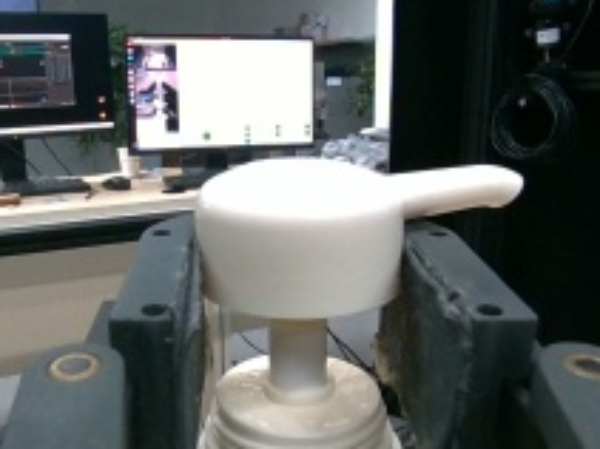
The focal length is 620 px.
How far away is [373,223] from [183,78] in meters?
1.788

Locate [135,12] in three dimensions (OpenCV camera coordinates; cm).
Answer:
(-162.6, -208.0, 592.0)

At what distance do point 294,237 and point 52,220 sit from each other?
3.487 ft

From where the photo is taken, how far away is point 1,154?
5.729 ft

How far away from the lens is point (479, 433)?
3.08 inches

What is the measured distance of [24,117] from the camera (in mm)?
1682

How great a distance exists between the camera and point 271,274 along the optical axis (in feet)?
0.270

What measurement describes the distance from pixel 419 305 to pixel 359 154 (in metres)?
1.941

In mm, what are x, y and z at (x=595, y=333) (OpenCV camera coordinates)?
(597, 223, 1311)

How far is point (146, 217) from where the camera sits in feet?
3.555

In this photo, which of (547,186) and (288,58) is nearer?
(547,186)

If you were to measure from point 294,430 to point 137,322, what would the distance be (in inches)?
1.08

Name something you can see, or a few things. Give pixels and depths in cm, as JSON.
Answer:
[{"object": "pump", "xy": [311, 234], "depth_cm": 8.1}]

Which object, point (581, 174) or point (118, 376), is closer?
point (118, 376)

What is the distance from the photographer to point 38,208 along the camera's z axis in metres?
1.407

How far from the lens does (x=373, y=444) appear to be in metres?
0.089

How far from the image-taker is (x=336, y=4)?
5415mm
